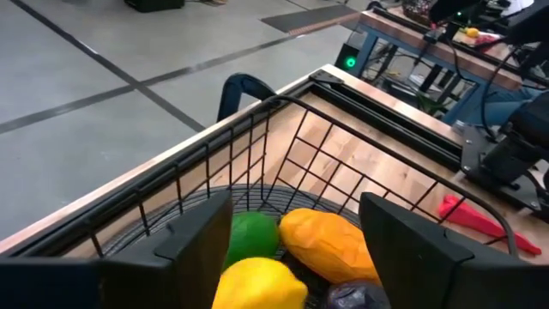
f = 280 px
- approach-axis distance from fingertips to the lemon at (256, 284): 5 centimeters.
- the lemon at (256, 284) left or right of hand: Left.
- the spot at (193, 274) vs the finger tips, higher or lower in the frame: Lower.
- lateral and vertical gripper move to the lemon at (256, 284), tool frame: 2 centimeters left / 9 centimeters down.
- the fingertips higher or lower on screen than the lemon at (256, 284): Higher.
